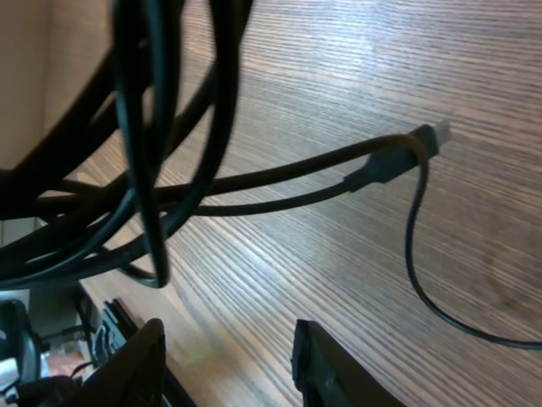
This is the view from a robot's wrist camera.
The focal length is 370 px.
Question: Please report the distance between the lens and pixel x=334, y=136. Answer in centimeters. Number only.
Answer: 26.5

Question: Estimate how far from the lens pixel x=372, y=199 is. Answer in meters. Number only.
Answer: 0.249

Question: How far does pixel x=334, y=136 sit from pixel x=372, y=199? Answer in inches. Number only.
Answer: 2.1

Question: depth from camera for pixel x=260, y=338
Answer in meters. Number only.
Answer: 0.328

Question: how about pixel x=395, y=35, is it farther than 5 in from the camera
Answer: yes

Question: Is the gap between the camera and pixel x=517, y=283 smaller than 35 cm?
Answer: yes

